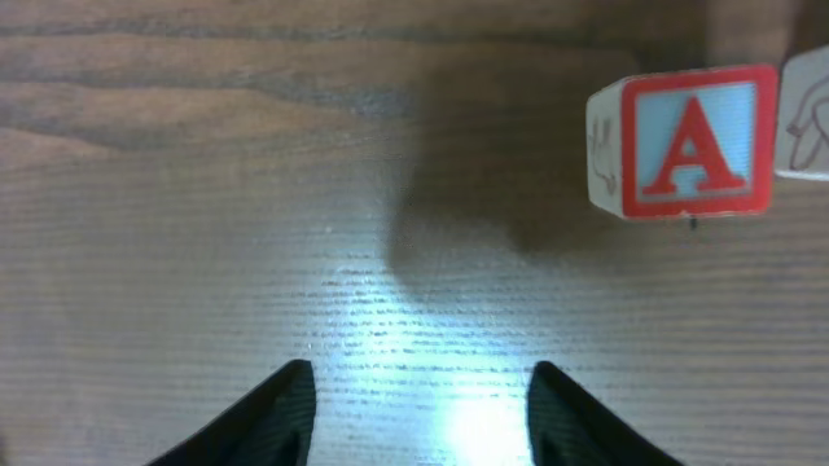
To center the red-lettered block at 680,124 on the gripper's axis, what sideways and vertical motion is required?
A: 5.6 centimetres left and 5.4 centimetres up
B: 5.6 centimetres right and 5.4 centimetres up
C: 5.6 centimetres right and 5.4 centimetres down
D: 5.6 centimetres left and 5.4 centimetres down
B
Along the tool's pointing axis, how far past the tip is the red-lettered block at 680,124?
1.7 centimetres
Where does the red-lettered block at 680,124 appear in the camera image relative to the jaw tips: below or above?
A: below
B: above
B
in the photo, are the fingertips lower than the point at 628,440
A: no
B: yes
A
